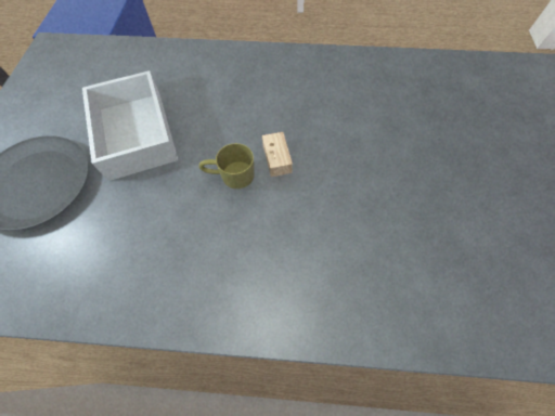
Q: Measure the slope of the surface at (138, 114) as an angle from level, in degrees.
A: 0 degrees
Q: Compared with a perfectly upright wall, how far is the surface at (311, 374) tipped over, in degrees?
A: 90 degrees
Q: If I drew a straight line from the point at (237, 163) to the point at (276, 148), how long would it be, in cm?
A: 8.8 cm
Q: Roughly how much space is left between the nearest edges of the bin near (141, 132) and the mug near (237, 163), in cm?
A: 6.8 cm
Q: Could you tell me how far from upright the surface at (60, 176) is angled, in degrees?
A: 90 degrees
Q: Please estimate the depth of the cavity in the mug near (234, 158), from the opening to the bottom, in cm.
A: 5.6 cm
